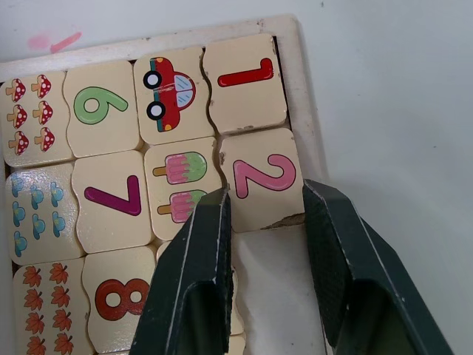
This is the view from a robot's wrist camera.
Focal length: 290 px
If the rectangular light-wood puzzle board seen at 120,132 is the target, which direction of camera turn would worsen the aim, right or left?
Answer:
Right.
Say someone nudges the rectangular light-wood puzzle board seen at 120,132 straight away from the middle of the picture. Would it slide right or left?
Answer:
Left.
